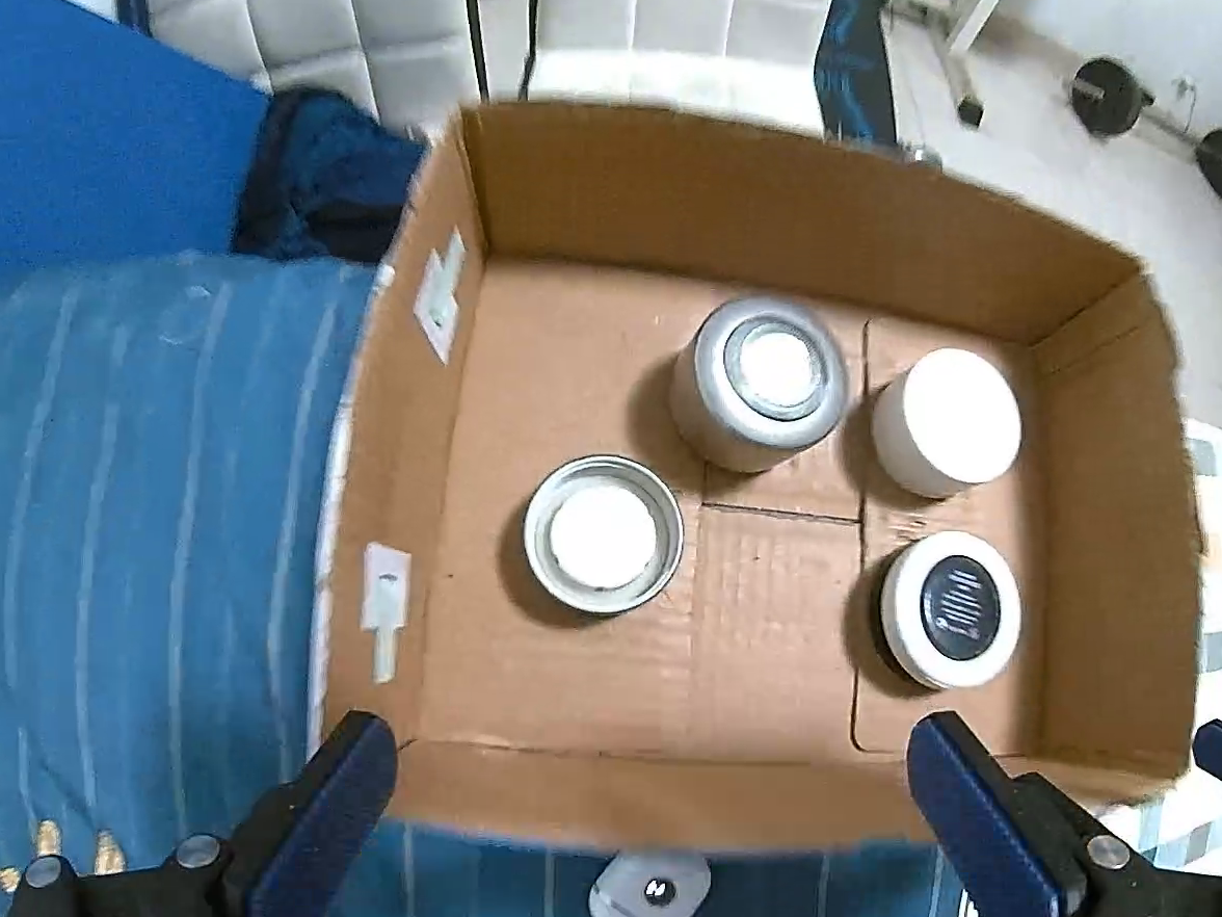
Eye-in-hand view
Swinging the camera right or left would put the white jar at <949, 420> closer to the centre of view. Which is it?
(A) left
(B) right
B
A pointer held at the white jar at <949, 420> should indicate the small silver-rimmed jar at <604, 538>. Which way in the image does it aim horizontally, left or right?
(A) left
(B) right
A
